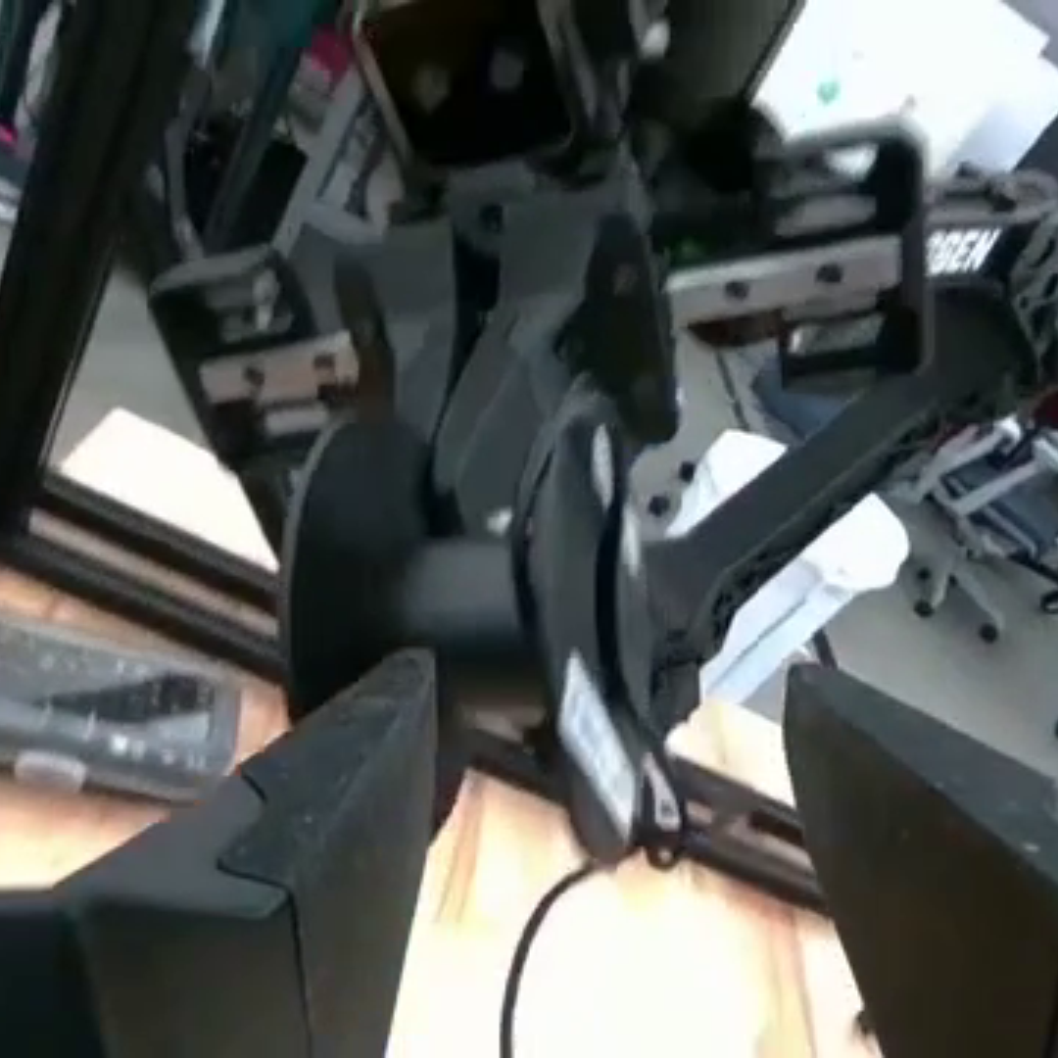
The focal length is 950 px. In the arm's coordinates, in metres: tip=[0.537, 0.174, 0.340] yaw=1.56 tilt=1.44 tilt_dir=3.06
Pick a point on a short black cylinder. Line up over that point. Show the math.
Short black cylinder: at (465, 574)
Spot straight below the gripper: below the picture
Offset right in the picture ≈ -0.014 m
Offset up in the picture ≈ 0.043 m
Picture right, in the arm's axes = (cos(yaw), sin(yaw)) = (cos(1.56), sin(1.56)) = (0.011, 1.000)
Picture up, in the arm's axes = (-sin(yaw), cos(yaw)) = (-1.000, 0.011)
Move = offset right × picture right + offset up × picture up = -0.014 × (0.011, 1.000) + 0.043 × (-1.000, 0.011) = (-0.043, -0.014) m
Goal = tip + move = (0.537, 0.174) + (-0.043, -0.014) = (0.494, 0.160) m
Distance to move = √((-0.043)² + (-0.014)²) = 0.045 m
Already lined up (within 0.02 m)? 0.045 ≥ 0.02, so no
